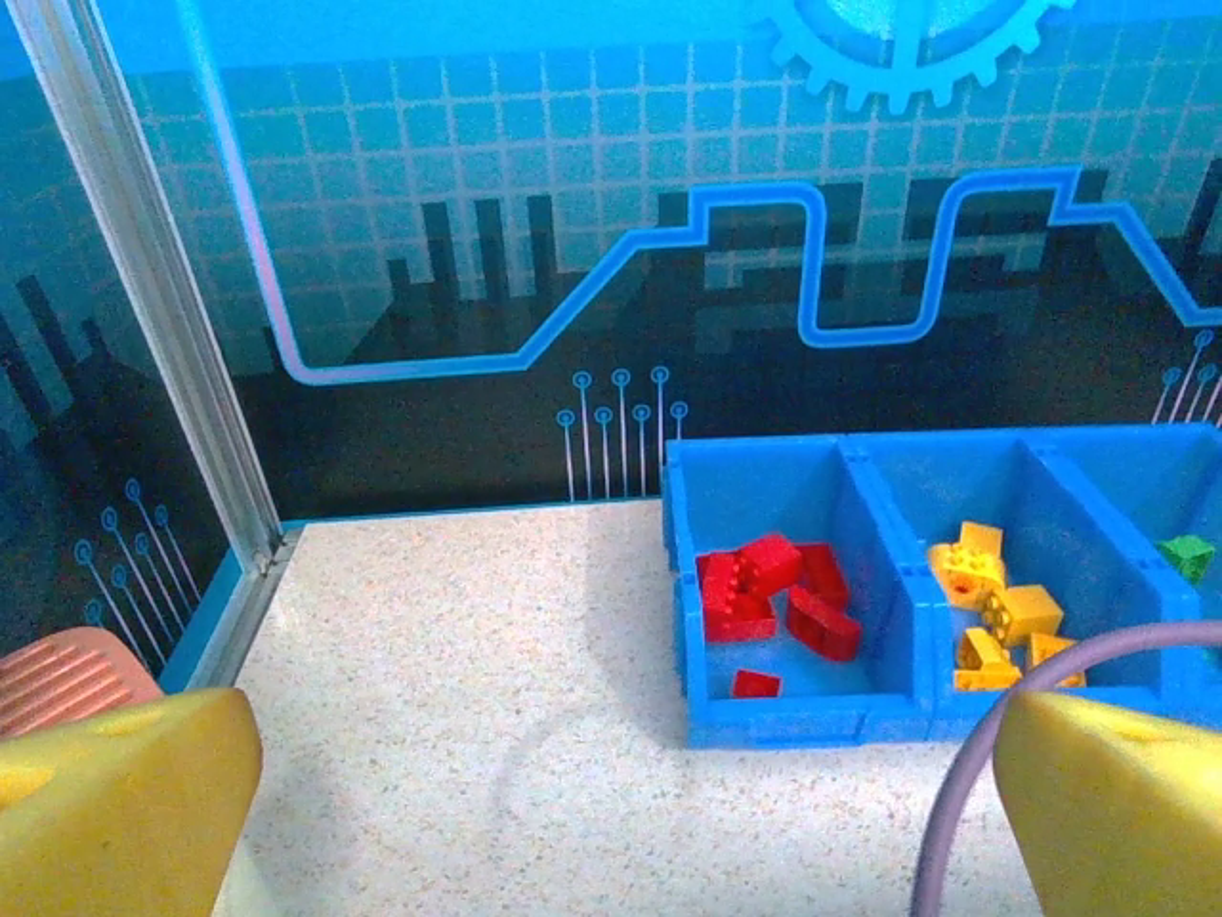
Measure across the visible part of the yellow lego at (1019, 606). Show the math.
Actual size ≈ 3.6 cm
Edges: (1014, 587), (1028, 634)
Size in pixels = √((1028 − 1014)² + (634 − 587)²) = 49 px
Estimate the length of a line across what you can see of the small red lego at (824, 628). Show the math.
Actual size ≈ 6.0 cm
Edges: (787, 604), (857, 651)
Size in pixels = √((857 − 787)² + (651 − 604)²) = 84 px
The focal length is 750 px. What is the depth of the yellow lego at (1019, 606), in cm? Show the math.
Depth = focal length × actual size ÷ size in pixels = 750 × 3.6 ÷ 49 = 55.1 cm
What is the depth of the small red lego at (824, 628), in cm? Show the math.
Depth = focal length × actual size ÷ size in pixels = 750 × 6.0 ÷ 84 = 53.6 cm
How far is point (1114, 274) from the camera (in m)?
0.680
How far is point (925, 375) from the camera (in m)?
0.723
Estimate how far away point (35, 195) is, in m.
0.483
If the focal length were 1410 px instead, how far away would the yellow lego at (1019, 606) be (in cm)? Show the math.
Depth = focal length × actual size ÷ size in pixels = 1410 × 3.6 ÷ 49 = 103.6 cm
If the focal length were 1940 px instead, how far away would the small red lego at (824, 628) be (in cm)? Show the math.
Depth = focal length × actual size ÷ size in pixels = 1940 × 6.0 ÷ 84 = 138.6 cm
